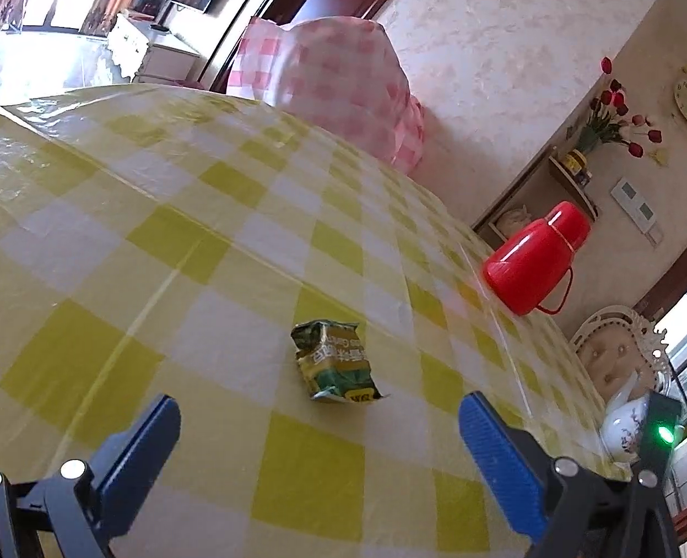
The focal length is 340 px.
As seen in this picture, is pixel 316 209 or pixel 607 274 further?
pixel 607 274

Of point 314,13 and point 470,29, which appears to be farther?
point 314,13

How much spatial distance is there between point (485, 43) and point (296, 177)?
1.23m

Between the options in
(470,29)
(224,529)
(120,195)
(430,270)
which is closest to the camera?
(224,529)

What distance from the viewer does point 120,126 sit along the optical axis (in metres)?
0.24

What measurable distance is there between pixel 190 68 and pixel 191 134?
2.70 meters

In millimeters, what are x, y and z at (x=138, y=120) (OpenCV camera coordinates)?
(-200, -164, 268)

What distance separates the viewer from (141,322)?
0.14 metres

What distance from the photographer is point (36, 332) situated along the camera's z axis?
0.320ft

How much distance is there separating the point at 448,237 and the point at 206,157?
0.51 m

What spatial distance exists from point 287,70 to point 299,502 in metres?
1.04

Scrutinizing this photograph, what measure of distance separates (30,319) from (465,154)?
4.358 ft

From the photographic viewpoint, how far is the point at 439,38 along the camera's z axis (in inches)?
45.12

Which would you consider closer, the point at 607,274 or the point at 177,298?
the point at 177,298

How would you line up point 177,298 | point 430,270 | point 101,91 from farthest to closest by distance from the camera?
point 430,270 > point 101,91 > point 177,298

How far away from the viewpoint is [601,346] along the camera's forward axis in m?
1.10

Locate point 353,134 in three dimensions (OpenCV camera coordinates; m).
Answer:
(0.039, -0.472, 1.039)

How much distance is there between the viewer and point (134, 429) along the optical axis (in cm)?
7.6

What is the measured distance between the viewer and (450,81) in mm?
1159

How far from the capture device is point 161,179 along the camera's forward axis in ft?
0.74

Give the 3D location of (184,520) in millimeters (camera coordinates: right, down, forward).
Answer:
(-57, 88, 90)

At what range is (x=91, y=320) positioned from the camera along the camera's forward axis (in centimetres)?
12.1

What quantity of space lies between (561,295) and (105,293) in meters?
1.57
